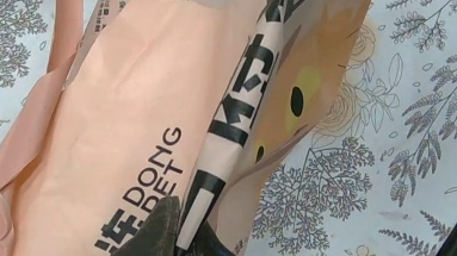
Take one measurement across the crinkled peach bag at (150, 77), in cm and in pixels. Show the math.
Physical size ≈ 10.1 cm
Endpoints: (55, 38), (299, 139)
Size in pixels = √((299 - 55)² + (139 - 38)²) = 264 px
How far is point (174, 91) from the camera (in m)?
0.166
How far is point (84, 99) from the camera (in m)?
0.172
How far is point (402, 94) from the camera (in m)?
0.281
